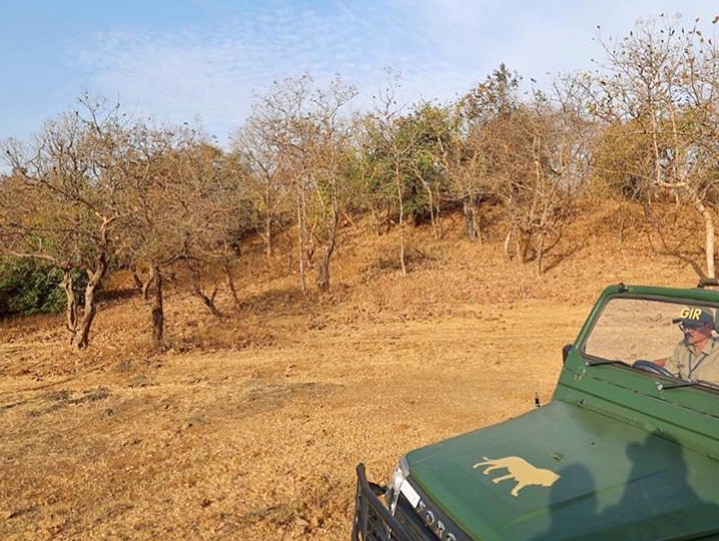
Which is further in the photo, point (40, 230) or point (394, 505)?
point (40, 230)

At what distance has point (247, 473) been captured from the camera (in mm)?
5443

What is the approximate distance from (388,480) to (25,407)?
5.38m

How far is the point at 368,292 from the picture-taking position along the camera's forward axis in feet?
61.7

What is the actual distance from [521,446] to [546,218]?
1894 cm

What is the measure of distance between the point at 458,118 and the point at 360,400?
2493 cm

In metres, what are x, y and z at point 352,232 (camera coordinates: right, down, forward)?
(-0.33, -2.05, 32.04)

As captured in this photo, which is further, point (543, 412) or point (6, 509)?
point (6, 509)

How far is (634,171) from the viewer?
2066cm

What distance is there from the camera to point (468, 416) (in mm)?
6923

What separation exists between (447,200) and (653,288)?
29.3 m

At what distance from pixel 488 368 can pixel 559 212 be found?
712 inches

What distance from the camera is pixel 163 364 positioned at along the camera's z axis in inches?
413

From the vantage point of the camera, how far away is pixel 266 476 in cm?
535

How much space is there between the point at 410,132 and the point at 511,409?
2378 centimetres

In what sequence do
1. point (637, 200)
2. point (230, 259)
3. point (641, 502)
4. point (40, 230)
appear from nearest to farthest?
point (641, 502), point (40, 230), point (230, 259), point (637, 200)

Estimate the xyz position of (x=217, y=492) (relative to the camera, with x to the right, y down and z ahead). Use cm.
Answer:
(-118, 184, 508)

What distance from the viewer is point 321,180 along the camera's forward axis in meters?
22.5

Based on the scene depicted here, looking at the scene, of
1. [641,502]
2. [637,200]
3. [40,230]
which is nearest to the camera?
[641,502]

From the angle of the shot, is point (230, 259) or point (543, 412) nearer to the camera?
point (543, 412)

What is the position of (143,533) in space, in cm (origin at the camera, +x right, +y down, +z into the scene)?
(-156, 190, 443)

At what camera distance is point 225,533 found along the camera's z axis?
14.4 ft

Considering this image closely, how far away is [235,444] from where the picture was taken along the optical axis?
618cm
